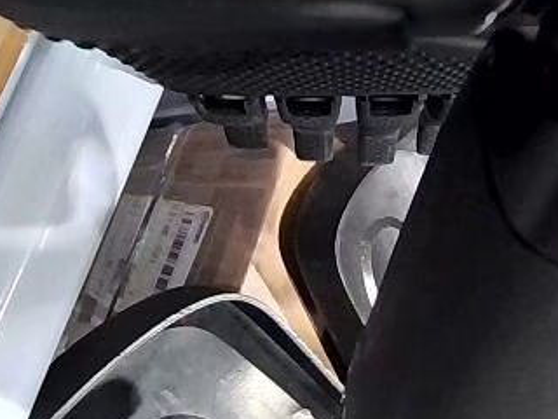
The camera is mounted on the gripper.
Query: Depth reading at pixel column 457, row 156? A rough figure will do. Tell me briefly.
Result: The camera is separated from pixel column 457, row 156 by 7cm.
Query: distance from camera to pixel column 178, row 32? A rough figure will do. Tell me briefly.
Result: The depth of pixel column 178, row 32 is 7cm.
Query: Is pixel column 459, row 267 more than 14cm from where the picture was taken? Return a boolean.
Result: False
